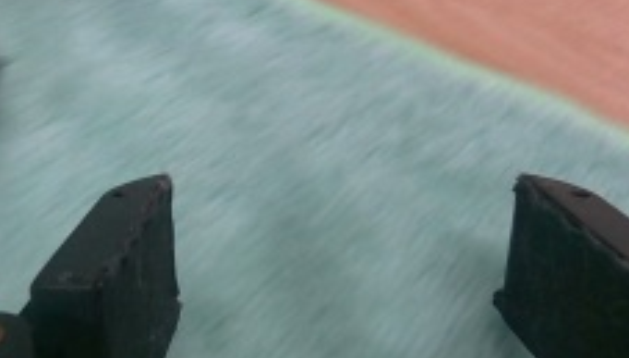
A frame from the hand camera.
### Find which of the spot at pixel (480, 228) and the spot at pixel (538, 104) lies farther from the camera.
As for the spot at pixel (480, 228) and the spot at pixel (538, 104), the farther away is the spot at pixel (538, 104).

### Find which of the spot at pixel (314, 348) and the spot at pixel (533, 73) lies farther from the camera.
As for the spot at pixel (314, 348) and the spot at pixel (533, 73), the farther away is the spot at pixel (533, 73).

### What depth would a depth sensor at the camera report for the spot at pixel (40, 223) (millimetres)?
In camera coordinates, the spot at pixel (40, 223) has a depth of 129mm.

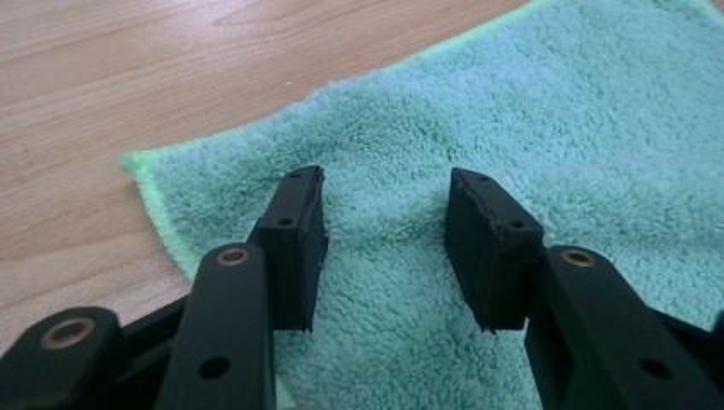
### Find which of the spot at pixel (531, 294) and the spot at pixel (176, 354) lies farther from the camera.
As for the spot at pixel (531, 294) and the spot at pixel (176, 354), the farther away is the spot at pixel (531, 294).

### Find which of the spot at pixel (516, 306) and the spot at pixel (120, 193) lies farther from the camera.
As for the spot at pixel (516, 306) and the spot at pixel (120, 193), the farther away is the spot at pixel (120, 193).

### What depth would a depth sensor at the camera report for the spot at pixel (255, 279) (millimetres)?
In camera coordinates, the spot at pixel (255, 279) has a depth of 65mm.

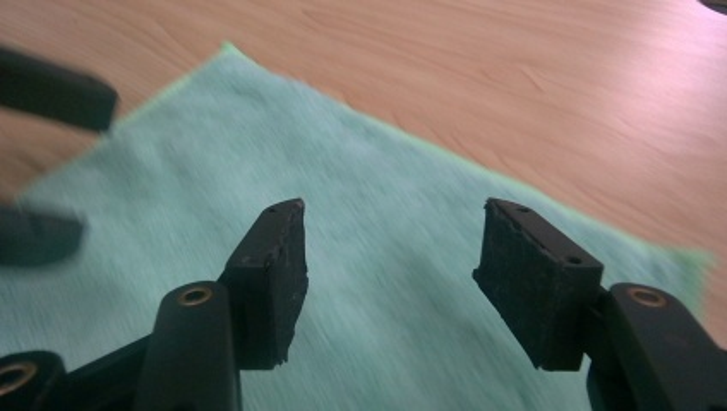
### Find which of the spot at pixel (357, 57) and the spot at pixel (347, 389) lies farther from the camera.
As for the spot at pixel (357, 57) and the spot at pixel (347, 389), the farther away is the spot at pixel (357, 57).

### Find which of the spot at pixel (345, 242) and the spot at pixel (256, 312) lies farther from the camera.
As for the spot at pixel (345, 242) and the spot at pixel (256, 312), the farther away is the spot at pixel (345, 242).

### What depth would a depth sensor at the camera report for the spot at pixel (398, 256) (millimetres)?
In camera coordinates, the spot at pixel (398, 256) has a depth of 142mm.

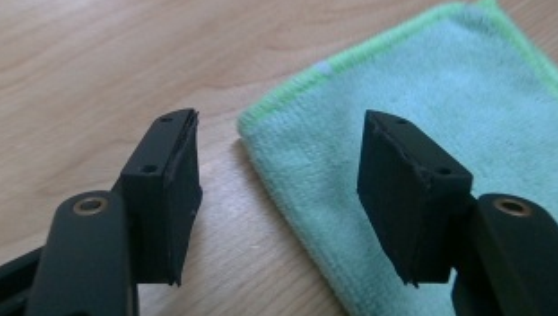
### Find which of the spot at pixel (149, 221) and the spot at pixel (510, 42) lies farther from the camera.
As for the spot at pixel (149, 221) and the spot at pixel (510, 42), the farther away is the spot at pixel (510, 42).

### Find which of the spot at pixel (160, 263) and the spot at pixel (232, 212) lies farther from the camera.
As for the spot at pixel (160, 263) and the spot at pixel (232, 212), the farther away is the spot at pixel (232, 212).

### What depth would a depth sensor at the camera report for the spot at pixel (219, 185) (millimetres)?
In camera coordinates, the spot at pixel (219, 185) has a depth of 123mm.

